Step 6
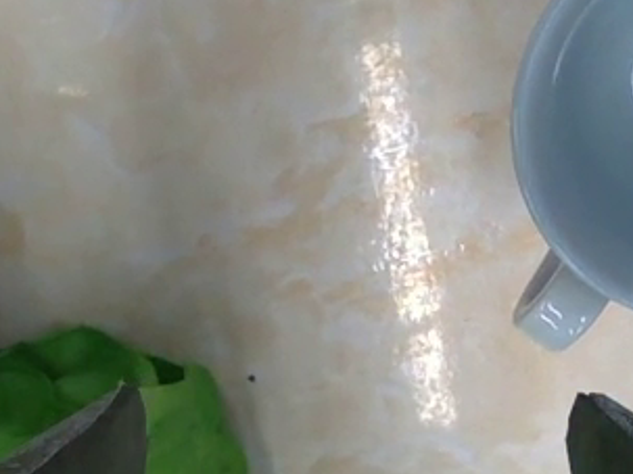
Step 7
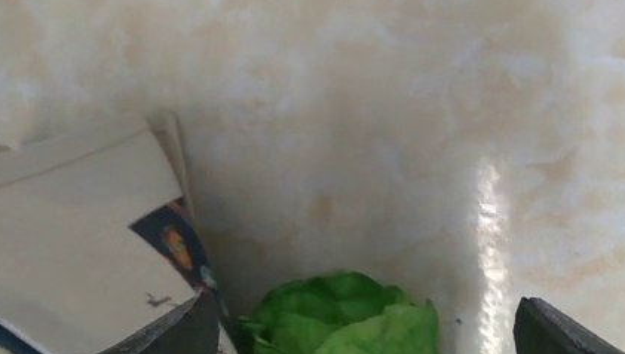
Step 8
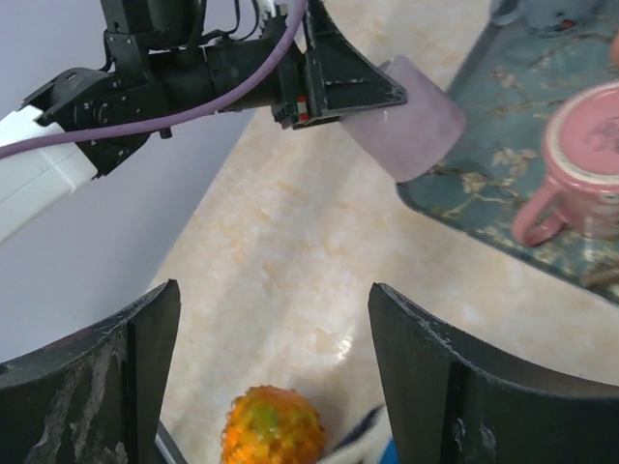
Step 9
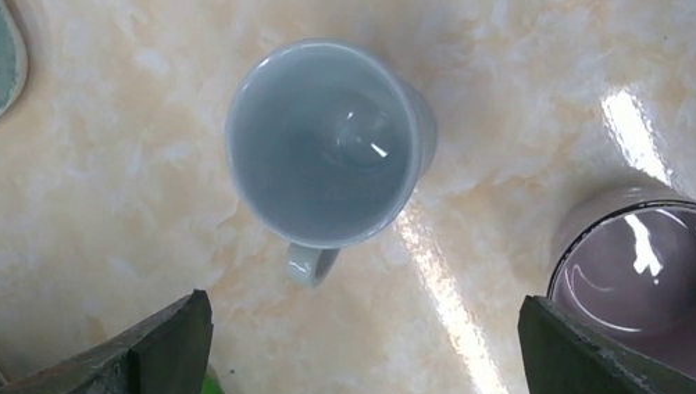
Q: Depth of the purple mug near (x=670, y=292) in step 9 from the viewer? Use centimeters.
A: around 30.0 centimeters
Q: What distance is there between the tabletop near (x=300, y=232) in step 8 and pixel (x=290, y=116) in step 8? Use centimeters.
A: around 22.3 centimeters
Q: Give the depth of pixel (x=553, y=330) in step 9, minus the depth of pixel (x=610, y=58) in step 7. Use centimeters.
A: -19.2 centimeters
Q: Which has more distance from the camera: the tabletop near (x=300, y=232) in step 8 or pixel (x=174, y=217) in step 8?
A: pixel (x=174, y=217) in step 8
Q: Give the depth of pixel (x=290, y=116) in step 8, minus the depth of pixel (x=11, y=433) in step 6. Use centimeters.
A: 6.6 centimeters
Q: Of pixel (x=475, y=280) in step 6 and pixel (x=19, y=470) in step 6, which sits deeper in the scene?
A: pixel (x=475, y=280) in step 6
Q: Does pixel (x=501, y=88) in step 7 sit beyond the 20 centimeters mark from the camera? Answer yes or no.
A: yes
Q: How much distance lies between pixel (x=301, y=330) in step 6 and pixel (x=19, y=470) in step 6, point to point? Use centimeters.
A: around 21.8 centimeters
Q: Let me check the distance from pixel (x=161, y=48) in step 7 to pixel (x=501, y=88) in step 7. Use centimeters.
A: around 22.3 centimeters
